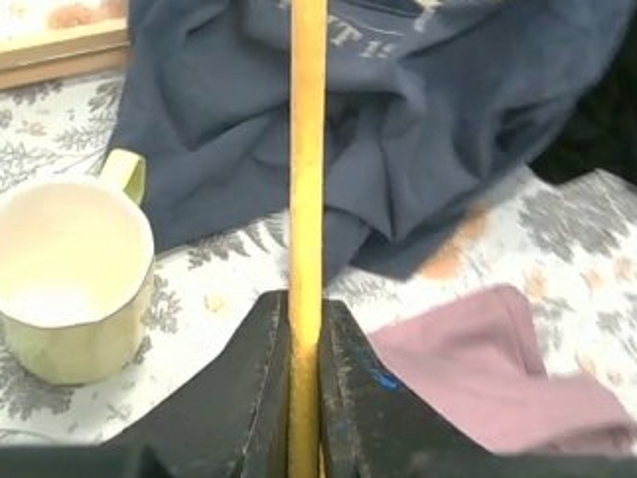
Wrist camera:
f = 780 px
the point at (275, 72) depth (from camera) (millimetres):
530
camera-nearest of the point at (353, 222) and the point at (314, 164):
point at (314, 164)
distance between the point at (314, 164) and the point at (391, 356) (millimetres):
359
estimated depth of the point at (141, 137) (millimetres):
502
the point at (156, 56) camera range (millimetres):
520
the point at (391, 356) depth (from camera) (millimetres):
476
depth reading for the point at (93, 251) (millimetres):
388
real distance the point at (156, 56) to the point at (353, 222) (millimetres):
180
